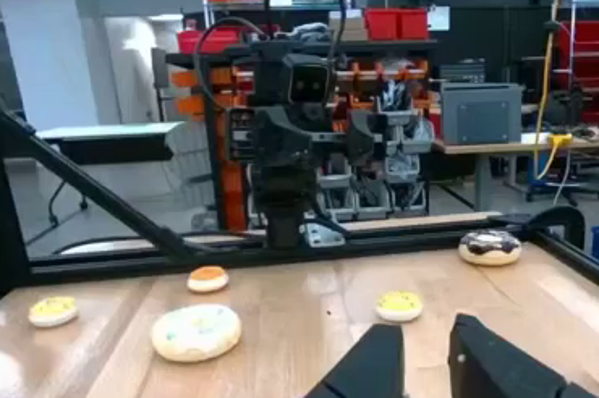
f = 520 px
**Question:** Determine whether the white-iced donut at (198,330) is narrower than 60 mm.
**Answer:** no

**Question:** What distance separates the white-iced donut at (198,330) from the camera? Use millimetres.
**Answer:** about 472 mm

